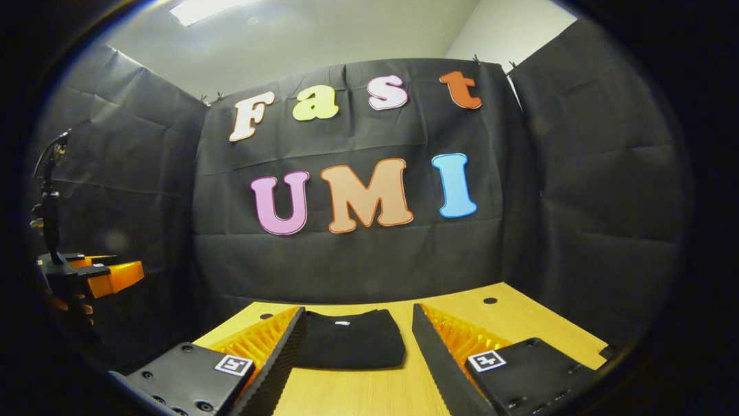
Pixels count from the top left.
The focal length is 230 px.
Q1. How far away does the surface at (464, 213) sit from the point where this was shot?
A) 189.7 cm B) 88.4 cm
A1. B

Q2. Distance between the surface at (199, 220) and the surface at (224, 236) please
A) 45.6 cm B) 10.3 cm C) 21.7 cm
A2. C

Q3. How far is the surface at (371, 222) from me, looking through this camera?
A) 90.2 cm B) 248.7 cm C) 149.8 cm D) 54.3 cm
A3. A

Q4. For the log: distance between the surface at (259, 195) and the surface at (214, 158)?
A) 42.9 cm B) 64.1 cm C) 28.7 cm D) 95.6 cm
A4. A

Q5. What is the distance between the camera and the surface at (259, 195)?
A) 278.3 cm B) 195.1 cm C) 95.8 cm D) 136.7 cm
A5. C

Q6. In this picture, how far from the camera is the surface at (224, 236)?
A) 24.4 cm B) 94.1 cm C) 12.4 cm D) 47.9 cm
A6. B

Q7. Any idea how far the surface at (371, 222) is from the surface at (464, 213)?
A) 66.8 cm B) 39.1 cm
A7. B

